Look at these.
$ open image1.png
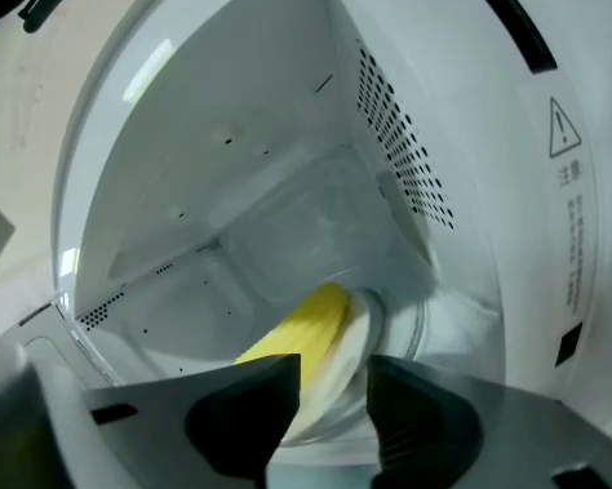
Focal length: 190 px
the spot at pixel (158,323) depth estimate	20cm
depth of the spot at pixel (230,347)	25cm
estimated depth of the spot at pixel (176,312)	23cm
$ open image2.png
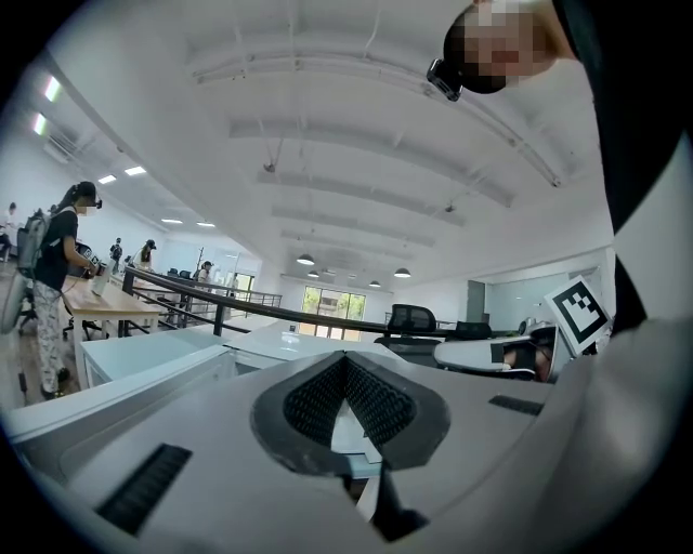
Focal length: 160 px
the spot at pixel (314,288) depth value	593cm
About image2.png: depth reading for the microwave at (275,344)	37cm
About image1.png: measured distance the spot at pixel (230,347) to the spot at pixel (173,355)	8cm
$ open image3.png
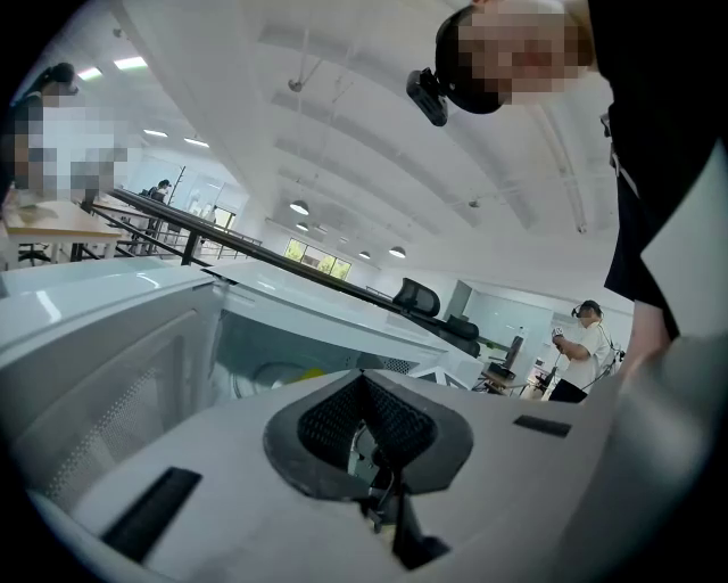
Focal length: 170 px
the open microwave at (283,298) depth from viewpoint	16cm
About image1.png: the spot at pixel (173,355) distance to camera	20cm
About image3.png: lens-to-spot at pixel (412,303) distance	101cm
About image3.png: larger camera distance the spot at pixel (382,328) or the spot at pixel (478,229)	the spot at pixel (478,229)
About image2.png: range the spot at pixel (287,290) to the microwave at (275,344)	562cm
